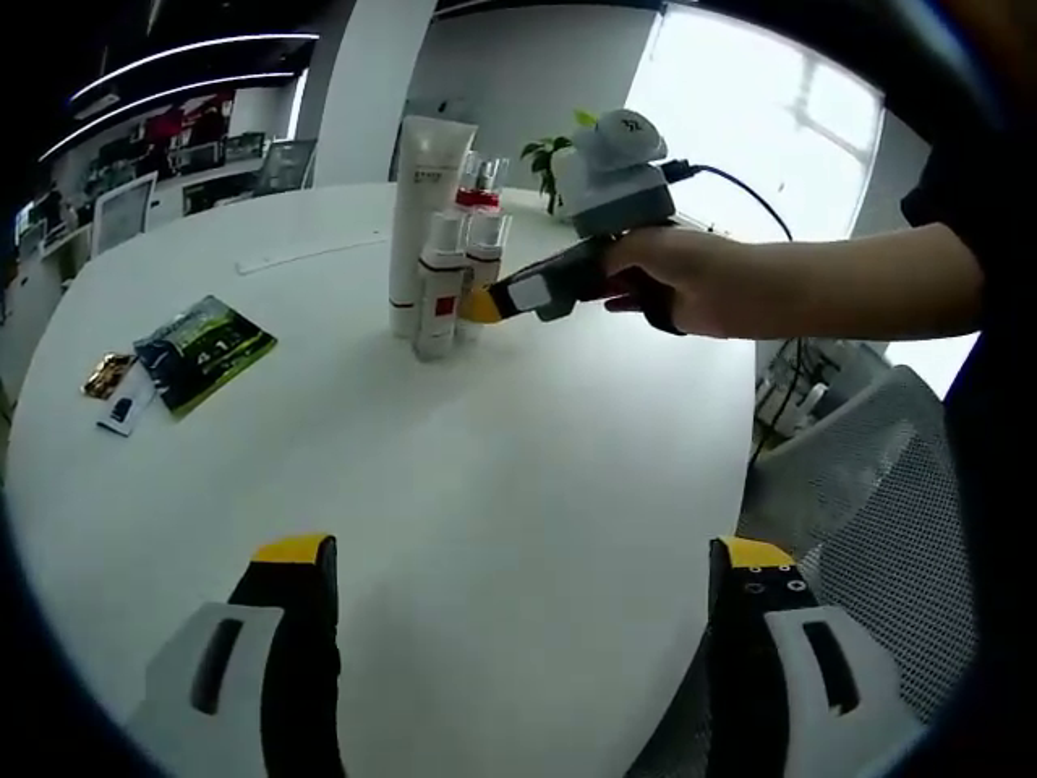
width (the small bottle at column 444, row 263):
30 mm
